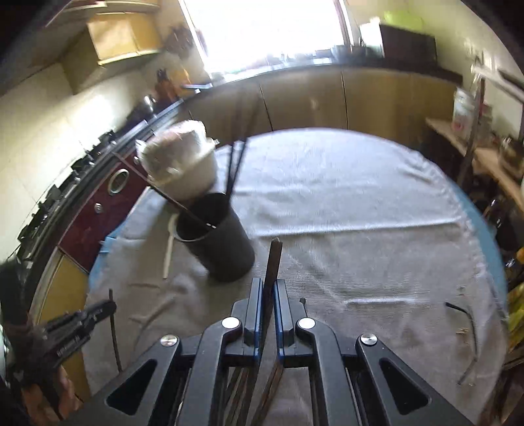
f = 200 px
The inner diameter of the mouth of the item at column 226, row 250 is 0.069 m.
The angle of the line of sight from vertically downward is 48°.
